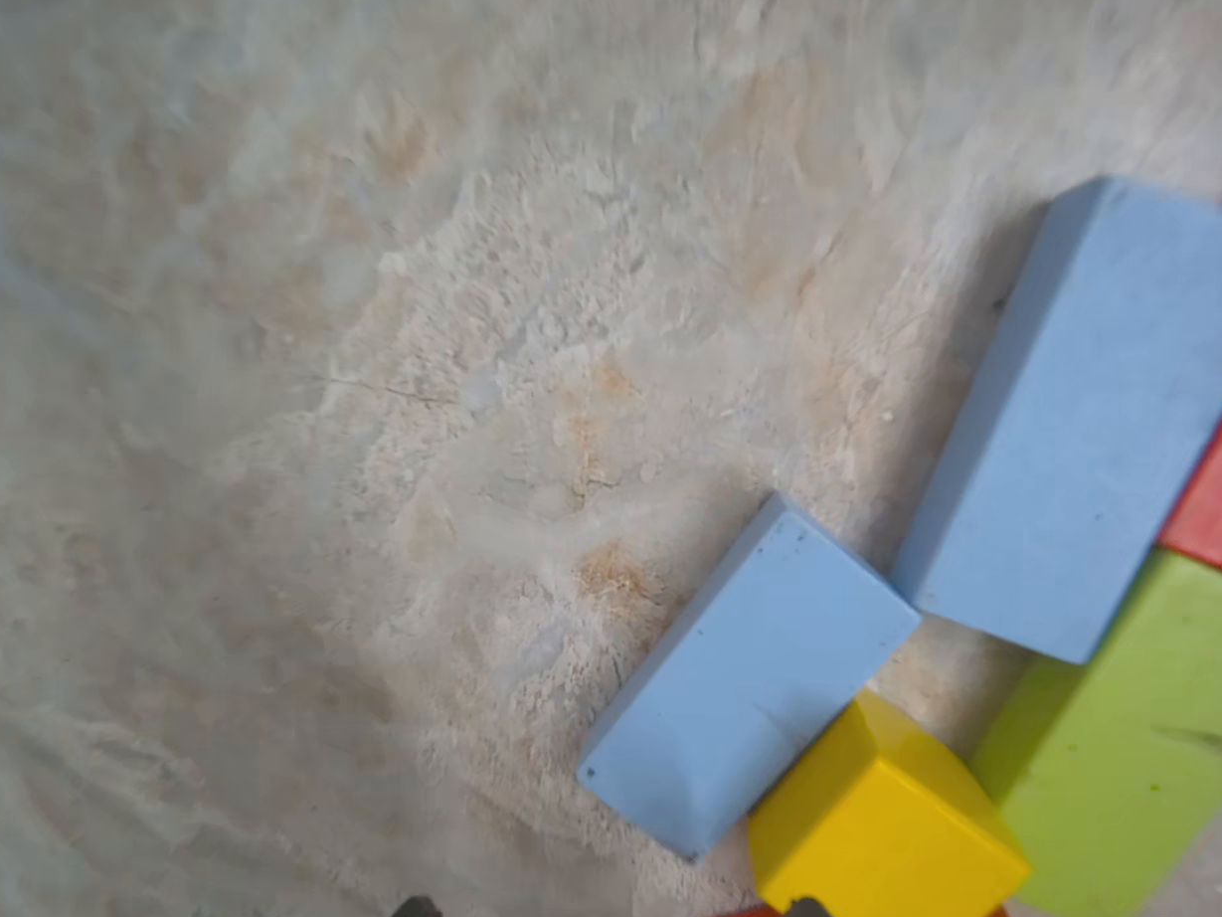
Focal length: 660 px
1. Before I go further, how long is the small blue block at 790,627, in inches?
2.3 in
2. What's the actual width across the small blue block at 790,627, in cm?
2.9 cm
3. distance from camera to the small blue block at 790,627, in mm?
107 mm
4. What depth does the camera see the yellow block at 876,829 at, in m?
0.099 m
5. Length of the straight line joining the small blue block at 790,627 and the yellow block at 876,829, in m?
0.030 m
